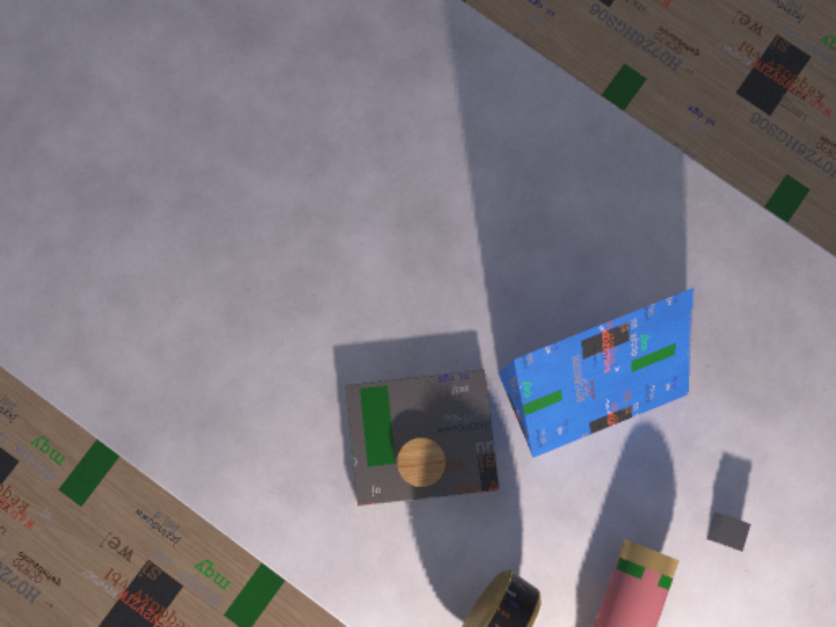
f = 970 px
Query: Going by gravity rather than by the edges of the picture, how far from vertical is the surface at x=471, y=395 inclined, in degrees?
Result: 90
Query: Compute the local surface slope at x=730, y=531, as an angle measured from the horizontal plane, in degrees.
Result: 0
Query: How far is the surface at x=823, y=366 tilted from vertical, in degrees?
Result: 90
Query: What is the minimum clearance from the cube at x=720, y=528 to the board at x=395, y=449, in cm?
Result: 18.0
